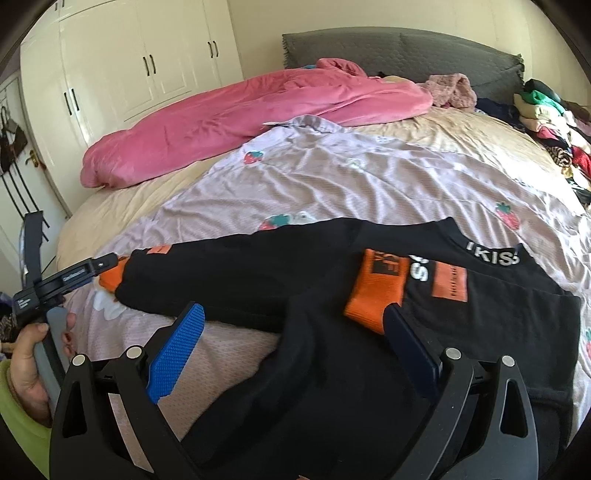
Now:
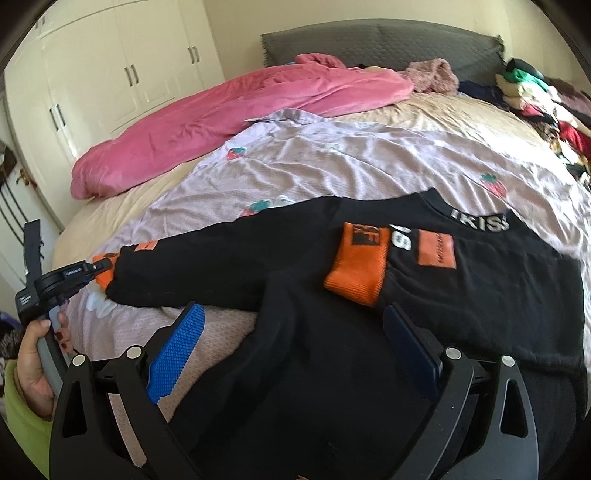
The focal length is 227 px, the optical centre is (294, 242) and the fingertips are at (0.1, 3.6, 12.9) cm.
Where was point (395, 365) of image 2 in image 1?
[403, 391]
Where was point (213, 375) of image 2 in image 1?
[232, 395]
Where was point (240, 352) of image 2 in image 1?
[260, 374]
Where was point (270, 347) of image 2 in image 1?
[289, 370]
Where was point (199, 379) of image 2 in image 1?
[217, 398]
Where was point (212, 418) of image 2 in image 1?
[228, 434]
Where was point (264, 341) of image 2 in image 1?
[283, 364]
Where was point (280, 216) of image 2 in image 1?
[300, 235]
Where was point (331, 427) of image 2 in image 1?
[341, 444]
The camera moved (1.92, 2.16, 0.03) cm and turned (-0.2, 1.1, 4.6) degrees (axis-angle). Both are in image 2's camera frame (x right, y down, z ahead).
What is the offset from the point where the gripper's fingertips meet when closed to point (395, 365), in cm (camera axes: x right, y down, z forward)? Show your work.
In image 1: (403, 391)
Lens distortion: too large to triangulate
Estimated depth ≈ 14.2 cm
Right of the camera ≈ 7.7 cm
Down from the camera ≈ 9.3 cm
Offset = (right, down, depth) − fingertips = (7.7, 9.3, 14.2) − (0.1, 3.6, 12.9) = (7.6, 5.7, 1.3) cm
Between the fingers? no
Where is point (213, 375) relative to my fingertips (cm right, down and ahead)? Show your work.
In image 1: (232, 395)
Lens distortion: too large to triangulate
Estimated depth ≈ 13.7 cm
Right of the camera ≈ -5.8 cm
Down from the camera ≈ 9.6 cm
Offset = (right, down, depth) − fingertips = (-5.8, 9.6, 13.7) − (0.1, 3.6, 12.9) = (-5.9, 6.0, 0.8) cm
Between the fingers? no
